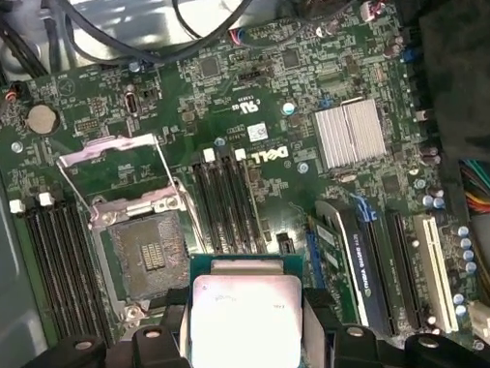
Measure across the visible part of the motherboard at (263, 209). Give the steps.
True size: about 31.4 cm
Endpoints: (24, 260), (439, 173)
Apparent size = sqrt((439 - 24)^2 + (260 - 173)^2) = 424 px
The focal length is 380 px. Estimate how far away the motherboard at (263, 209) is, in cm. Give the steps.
Depth = focal length * true size / apparent size = 380 * 31.4 / 424 = 28.1 cm
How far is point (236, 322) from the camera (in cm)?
13.9
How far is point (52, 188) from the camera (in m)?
0.28
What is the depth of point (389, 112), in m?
0.28
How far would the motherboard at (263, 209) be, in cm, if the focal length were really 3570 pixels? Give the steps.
Depth = focal length * true size / apparent size = 3570 * 31.4 / 424 = 264.4 cm
